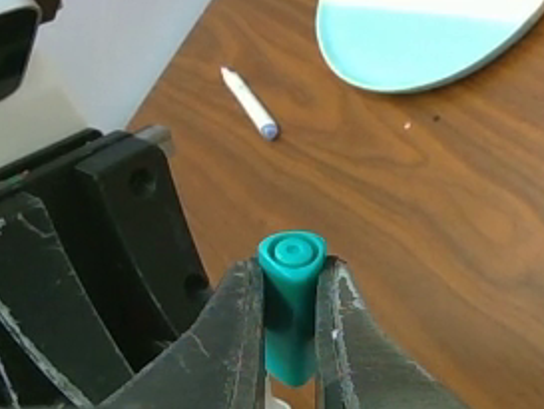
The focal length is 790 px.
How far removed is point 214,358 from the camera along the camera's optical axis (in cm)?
9.6

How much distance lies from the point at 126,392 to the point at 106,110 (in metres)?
0.705

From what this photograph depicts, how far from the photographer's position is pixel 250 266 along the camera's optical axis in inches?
5.50

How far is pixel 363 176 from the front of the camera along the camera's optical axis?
50.5 centimetres

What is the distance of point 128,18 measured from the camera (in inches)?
28.90

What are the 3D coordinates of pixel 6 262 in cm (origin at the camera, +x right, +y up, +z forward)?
(-6.1, -1.3, 18.3)

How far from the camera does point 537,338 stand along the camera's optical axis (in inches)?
14.98

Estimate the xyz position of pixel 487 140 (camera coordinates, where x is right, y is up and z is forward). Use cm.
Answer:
(12.4, 3.7, 44.6)

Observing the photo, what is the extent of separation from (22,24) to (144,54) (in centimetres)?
59.5

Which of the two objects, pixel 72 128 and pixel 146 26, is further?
pixel 146 26

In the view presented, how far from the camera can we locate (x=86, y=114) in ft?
2.499

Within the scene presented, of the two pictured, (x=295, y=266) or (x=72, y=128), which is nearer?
(x=295, y=266)

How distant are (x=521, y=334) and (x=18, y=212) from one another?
279 millimetres

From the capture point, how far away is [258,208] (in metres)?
0.567

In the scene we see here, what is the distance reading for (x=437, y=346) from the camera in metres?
0.418

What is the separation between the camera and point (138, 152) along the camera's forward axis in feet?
0.665

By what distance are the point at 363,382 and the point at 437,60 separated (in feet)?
1.388

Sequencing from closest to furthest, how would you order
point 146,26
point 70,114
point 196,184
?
point 70,114
point 196,184
point 146,26

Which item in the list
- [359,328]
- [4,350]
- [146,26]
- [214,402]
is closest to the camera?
[214,402]

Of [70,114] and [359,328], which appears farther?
[70,114]

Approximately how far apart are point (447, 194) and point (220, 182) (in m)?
0.213

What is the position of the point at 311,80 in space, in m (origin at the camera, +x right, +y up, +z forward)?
(0.030, 0.092, 0.579)
